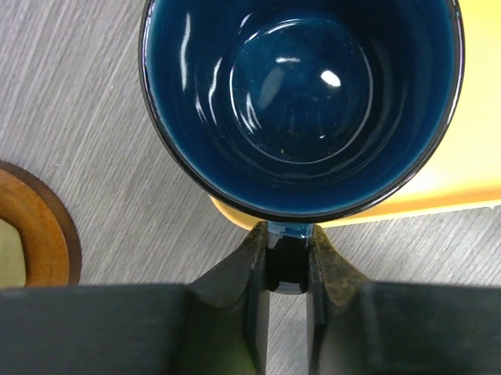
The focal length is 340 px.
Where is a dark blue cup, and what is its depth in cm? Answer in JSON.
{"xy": [302, 89], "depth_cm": 15.0}
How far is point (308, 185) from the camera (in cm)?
13.2
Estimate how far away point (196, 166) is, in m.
0.098
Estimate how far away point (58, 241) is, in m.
0.186
